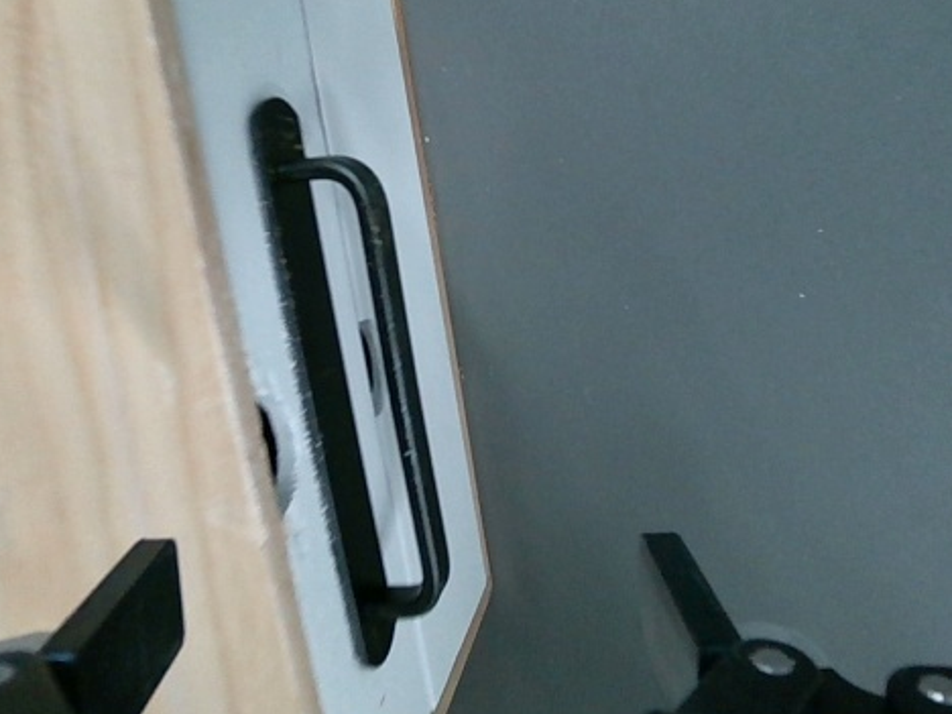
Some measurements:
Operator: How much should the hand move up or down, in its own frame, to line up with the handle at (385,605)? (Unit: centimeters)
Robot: down by 6.3
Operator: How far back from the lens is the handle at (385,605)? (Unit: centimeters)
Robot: 28.6
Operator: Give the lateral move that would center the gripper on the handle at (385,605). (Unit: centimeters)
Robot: left by 1.8
